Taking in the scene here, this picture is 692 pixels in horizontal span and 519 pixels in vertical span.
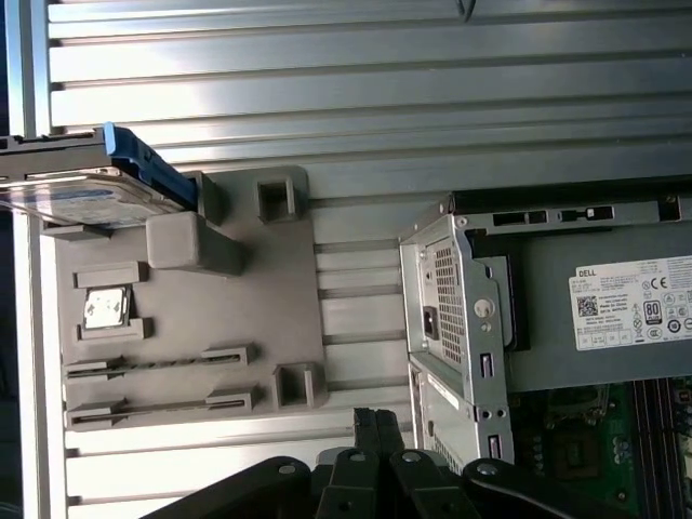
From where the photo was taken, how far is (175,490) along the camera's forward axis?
359mm

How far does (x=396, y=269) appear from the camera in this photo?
372mm

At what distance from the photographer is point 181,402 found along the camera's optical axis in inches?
14.06

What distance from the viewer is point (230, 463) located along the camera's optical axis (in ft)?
1.19

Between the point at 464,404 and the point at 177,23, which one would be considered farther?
the point at 177,23

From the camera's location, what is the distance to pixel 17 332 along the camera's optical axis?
361 millimetres

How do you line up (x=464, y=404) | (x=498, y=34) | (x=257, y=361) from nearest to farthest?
(x=464, y=404) → (x=257, y=361) → (x=498, y=34)

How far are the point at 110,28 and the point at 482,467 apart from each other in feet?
1.47

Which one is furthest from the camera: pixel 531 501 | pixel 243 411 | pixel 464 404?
pixel 243 411

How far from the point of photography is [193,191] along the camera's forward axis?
32.6cm

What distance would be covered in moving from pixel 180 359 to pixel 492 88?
1.187 feet

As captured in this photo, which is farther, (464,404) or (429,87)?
(429,87)

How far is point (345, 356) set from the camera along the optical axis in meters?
0.37

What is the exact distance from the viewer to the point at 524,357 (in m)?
0.21

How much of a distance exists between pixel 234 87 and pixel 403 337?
0.872 feet

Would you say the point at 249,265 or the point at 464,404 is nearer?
the point at 464,404

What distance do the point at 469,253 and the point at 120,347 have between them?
300 millimetres

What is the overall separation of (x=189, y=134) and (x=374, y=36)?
186 mm

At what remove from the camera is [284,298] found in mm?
363

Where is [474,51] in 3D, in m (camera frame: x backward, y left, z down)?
(-0.383, -0.116, -0.193)

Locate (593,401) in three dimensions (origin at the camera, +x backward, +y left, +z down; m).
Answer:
(-0.345, -0.201, 0.111)

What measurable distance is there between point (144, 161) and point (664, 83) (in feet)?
1.46

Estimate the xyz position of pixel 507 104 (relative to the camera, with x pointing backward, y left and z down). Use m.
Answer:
(-0.382, -0.145, -0.145)
